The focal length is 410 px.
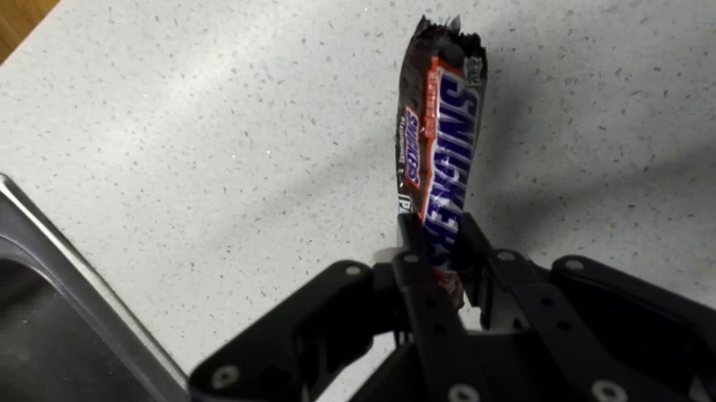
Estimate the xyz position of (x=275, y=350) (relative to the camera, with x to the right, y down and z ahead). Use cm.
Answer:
(-1.9, 3.3, 8.8)

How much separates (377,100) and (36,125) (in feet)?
0.726

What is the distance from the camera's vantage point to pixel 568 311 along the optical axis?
0.092 meters

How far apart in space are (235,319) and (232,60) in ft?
0.577

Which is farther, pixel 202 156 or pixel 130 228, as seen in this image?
pixel 130 228

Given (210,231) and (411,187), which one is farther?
(210,231)

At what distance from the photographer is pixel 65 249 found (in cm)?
29.5

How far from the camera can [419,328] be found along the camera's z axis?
0.088m

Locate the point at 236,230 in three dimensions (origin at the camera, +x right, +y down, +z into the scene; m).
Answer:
(-0.080, 0.022, 0.261)

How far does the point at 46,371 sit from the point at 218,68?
0.574 metres

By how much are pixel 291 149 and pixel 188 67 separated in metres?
0.072

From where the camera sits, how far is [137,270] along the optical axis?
289 millimetres

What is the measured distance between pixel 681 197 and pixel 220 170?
0.249m

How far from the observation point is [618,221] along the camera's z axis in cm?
21.3

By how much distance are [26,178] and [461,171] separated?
0.974 ft

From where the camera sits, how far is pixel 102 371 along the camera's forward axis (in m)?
0.541

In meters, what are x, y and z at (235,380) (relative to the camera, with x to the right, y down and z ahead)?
(-0.025, 0.036, 0.080)

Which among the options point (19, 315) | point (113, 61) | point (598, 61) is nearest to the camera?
point (598, 61)

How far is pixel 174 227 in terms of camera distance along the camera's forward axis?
269mm

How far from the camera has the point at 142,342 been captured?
0.314 m

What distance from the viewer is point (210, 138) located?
0.241 m

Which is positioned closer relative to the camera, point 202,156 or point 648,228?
point 648,228

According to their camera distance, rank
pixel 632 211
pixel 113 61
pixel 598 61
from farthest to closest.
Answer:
pixel 113 61 > pixel 632 211 > pixel 598 61
